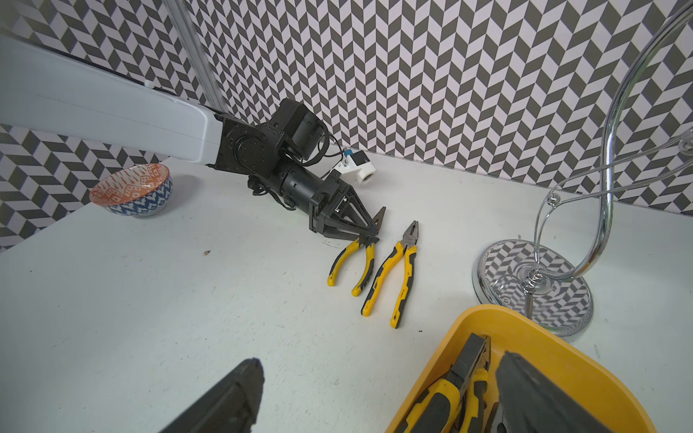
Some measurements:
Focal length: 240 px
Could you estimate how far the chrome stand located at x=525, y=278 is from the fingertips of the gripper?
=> Roughly 0.316 m.
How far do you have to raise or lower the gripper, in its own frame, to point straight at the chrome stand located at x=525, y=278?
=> Down: 0.116 m.
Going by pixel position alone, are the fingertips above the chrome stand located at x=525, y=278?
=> No.
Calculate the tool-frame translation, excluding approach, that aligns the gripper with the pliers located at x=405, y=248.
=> Right: 0.063 m / down: 0.112 m.
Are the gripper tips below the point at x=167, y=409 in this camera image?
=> No.
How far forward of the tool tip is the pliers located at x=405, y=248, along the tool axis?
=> Roughly 0.264 m.
